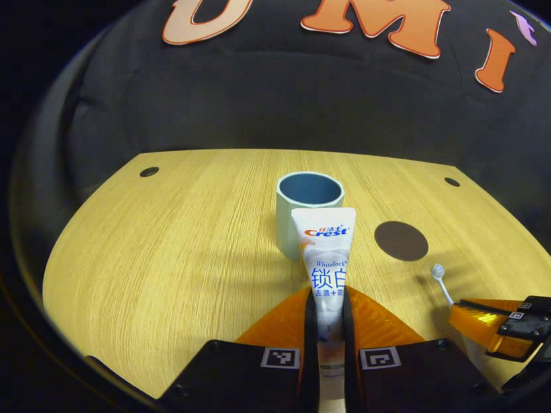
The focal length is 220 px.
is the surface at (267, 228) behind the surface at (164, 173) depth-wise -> no
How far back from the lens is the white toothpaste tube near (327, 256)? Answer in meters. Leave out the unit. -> 0.12
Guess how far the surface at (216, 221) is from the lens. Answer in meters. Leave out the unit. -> 0.37
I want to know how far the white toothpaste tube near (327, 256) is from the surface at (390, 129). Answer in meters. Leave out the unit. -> 0.56
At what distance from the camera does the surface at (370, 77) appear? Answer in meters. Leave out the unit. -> 0.40
